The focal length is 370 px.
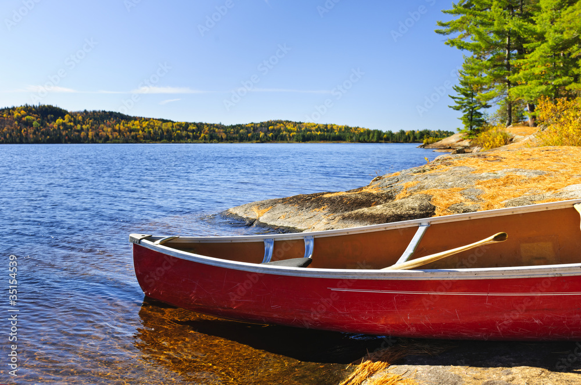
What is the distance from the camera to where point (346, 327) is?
4176 mm

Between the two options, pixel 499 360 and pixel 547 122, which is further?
pixel 547 122

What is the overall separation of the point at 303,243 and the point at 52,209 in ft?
40.2

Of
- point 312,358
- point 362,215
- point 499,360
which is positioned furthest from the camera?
point 362,215

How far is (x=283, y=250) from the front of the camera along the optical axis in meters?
5.61

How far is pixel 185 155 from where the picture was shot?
2616 inches

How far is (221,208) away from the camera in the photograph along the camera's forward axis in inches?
539

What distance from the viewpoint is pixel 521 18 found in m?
32.6

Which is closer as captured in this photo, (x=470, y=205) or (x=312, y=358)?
(x=312, y=358)

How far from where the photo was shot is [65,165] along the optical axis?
1559 inches

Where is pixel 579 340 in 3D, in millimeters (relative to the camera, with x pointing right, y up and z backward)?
(2715, -1392, -3475)

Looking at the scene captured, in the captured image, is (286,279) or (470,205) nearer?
(286,279)

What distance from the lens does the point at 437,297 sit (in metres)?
3.63

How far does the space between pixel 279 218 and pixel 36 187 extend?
16.8 m

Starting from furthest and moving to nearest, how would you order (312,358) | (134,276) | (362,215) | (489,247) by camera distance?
(362,215) > (134,276) > (489,247) > (312,358)

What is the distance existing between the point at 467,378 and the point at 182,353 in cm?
303

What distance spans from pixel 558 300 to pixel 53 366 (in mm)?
5206

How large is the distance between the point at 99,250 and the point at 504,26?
3454 cm

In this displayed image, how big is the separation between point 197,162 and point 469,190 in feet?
130

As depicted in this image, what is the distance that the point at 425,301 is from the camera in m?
3.69

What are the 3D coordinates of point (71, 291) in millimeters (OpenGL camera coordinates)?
(-3632, -1645, -6125)

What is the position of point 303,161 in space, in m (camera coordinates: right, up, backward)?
(1.55, 3.65, -43.81)

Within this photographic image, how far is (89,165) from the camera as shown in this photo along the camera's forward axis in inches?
1574
